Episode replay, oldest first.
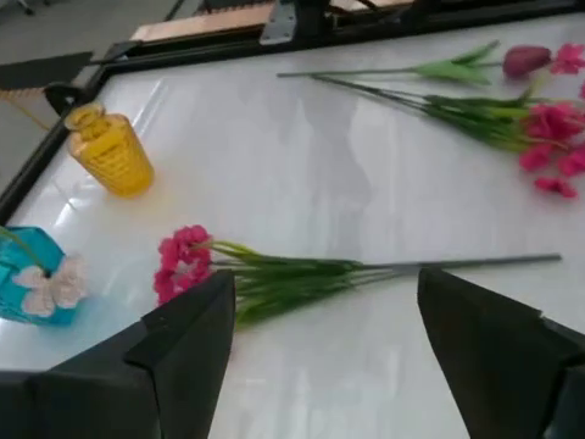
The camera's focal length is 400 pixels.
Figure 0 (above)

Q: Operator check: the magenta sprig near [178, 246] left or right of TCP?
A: left
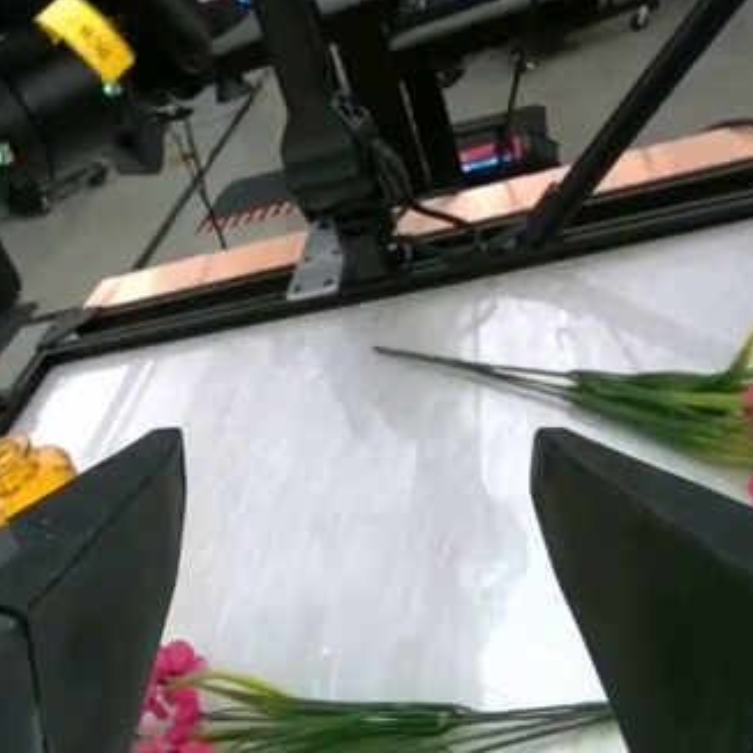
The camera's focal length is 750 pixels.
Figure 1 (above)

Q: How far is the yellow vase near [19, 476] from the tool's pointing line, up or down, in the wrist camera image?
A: down by 200 millimetres
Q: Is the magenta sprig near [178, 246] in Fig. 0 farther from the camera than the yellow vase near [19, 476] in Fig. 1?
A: no
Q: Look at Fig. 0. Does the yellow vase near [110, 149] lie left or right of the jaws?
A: left
